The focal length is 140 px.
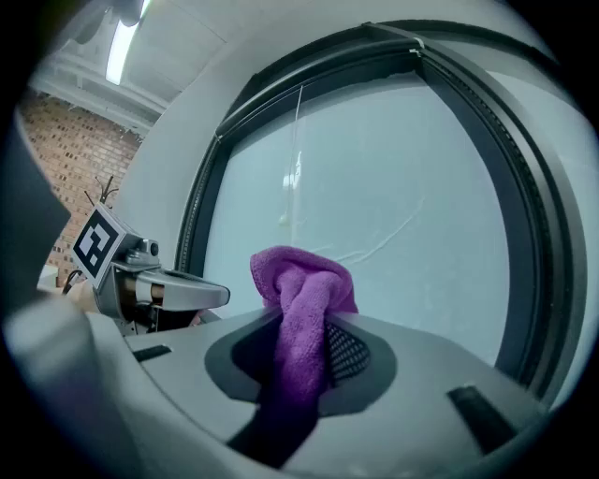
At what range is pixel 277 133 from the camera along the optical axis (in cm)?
42.0

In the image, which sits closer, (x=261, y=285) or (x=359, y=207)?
(x=261, y=285)

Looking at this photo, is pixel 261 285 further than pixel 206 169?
No

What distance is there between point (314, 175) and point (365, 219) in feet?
0.508

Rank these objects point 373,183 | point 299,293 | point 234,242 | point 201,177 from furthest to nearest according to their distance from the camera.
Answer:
point 201,177, point 234,242, point 373,183, point 299,293

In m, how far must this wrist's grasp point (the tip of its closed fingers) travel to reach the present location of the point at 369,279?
0.150

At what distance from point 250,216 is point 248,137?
1.387 feet

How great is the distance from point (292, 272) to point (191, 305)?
12.7 centimetres

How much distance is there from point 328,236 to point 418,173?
0.653ft

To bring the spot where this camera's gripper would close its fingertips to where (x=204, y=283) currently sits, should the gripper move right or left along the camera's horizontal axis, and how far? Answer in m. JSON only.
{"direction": "left", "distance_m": 0.112}

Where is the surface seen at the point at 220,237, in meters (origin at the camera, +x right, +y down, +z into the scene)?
(-0.281, 0.000, 0.453)

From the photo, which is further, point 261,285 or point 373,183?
point 373,183

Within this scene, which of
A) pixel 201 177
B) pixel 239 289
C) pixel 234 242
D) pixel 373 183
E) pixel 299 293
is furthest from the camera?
pixel 201 177

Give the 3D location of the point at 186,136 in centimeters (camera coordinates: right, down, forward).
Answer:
(-55.3, -49.0, 48.1)

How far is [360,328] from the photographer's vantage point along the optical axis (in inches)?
2.52

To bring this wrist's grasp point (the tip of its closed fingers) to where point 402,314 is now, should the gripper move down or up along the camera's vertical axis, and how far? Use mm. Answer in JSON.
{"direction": "down", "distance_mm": 61}

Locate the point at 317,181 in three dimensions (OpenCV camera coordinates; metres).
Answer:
(0.036, -0.120, 0.292)

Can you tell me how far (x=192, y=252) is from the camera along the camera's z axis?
44.5 centimetres

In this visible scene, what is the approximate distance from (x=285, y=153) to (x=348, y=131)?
0.180m

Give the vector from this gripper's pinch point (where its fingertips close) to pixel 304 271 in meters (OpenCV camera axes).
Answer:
(0.010, -0.026, 0.003)

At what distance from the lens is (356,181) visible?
0.247m

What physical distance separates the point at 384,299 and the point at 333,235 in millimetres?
135

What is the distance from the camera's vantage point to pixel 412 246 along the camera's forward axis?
0.180 m

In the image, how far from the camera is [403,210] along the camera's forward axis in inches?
7.70

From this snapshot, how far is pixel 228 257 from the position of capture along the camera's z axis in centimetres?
40.0

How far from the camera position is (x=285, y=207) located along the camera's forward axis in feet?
1.059

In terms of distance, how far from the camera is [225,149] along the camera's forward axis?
55.4cm
